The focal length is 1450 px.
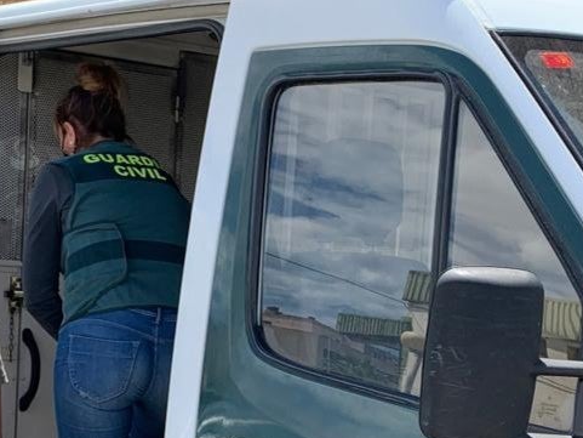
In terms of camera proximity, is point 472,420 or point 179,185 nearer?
point 472,420

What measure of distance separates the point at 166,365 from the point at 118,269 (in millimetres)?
293

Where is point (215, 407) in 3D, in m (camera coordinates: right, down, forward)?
(-0.17, 0.42, 3.20)

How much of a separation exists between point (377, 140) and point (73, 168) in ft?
4.38

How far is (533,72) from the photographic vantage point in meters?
2.80

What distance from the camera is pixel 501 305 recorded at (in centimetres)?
230

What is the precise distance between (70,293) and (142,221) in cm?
28

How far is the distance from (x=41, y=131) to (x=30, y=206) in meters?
0.88

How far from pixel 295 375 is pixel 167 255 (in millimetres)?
1093

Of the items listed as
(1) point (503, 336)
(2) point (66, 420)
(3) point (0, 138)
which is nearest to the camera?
(1) point (503, 336)

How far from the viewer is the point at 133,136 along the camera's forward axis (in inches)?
209

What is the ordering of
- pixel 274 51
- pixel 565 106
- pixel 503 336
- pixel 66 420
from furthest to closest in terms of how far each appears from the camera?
pixel 66 420 → pixel 274 51 → pixel 565 106 → pixel 503 336

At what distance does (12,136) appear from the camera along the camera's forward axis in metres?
4.92

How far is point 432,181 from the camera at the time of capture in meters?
2.92

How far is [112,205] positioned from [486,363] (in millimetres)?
1926

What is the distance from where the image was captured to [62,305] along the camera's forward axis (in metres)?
4.12

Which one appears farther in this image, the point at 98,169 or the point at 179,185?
the point at 179,185

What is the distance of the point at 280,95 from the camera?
10.7 ft

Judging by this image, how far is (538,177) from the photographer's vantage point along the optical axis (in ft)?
8.81

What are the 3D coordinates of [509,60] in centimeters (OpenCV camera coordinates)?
(42, -30, 279)

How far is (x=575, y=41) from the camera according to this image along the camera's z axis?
295 cm

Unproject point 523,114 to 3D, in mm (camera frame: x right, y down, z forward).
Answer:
(434, -195, 2727)

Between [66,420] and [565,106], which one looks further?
[66,420]
